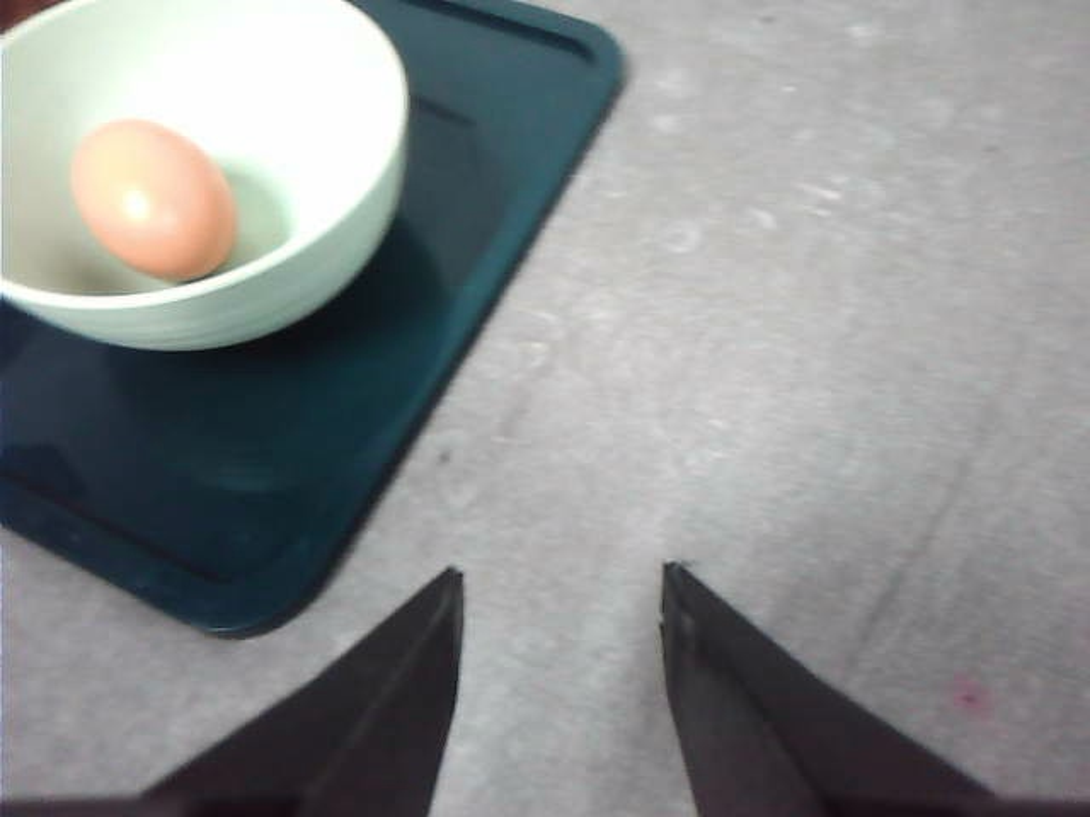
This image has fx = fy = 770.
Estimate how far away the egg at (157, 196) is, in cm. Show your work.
Real span ≈ 4.0 cm
Edges: (106, 248), (202, 152)
Span in the image = √((202 - 106)² + (248 - 152)²) = 136 px
Distance from the camera = focal length × real span / span in the image = 770 × 4.0 / 136 = 22.6 cm
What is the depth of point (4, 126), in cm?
21.8
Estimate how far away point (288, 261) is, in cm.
19.1
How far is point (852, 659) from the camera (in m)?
0.208
